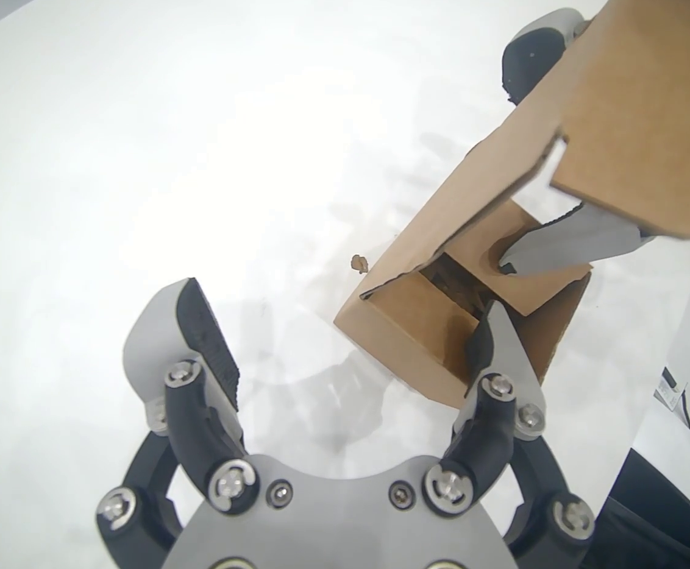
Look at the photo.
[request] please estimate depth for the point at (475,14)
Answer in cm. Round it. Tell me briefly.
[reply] Roughly 28 centimeters from the viewpoint.
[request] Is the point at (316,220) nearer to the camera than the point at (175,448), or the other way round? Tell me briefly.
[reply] The point at (175,448) is nearer.
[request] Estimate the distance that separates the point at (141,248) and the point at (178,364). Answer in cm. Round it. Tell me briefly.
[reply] 13 centimeters
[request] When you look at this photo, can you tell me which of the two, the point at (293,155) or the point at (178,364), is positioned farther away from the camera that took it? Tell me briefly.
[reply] The point at (293,155) sits farther back.
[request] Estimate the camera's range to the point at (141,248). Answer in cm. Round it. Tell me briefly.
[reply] Depth: 17 centimeters.
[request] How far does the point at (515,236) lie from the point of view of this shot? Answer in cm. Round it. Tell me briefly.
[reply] Roughly 13 centimeters from the viewpoint.
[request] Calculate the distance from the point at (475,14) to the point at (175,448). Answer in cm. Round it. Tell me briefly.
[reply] It's about 41 centimeters.
